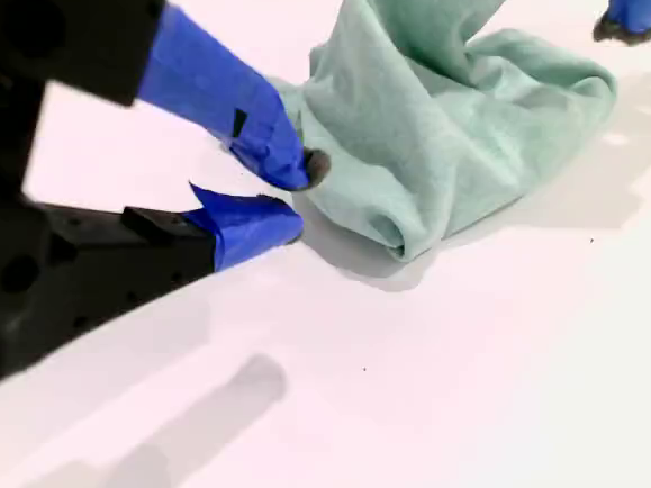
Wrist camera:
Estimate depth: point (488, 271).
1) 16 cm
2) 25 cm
1
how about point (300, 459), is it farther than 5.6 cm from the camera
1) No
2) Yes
2
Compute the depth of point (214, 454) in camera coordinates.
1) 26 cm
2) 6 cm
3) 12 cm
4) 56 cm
3
